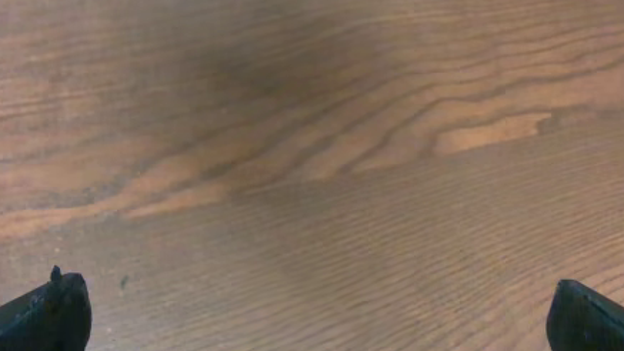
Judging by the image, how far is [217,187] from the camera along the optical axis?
12.07 inches

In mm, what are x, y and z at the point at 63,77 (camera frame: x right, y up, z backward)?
(-163, 64, -301)

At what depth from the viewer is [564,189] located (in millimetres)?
372

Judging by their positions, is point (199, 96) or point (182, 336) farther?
point (199, 96)

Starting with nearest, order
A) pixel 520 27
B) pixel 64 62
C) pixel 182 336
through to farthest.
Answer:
pixel 182 336
pixel 64 62
pixel 520 27

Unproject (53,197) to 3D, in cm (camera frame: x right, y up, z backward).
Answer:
(-15.6, -1.3, -28.2)

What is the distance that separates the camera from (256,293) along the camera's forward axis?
0.295 metres

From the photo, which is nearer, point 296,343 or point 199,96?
point 296,343

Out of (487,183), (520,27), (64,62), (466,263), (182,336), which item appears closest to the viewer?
(182,336)

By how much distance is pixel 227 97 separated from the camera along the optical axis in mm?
324

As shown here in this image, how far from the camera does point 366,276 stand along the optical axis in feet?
1.031

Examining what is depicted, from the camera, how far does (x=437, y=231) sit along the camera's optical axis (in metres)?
0.335

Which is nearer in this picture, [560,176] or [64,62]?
[64,62]

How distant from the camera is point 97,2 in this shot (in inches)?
12.58

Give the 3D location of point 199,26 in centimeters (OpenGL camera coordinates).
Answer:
(-8.2, 10.9, -33.3)

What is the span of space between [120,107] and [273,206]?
0.120 metres

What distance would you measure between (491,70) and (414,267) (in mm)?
184

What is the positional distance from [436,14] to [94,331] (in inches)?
13.54

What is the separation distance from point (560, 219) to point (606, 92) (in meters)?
0.140

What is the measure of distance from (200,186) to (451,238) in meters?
0.181

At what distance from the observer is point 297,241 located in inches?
12.19

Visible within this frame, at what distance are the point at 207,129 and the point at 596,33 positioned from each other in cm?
37.6

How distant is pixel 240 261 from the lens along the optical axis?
0.298 meters
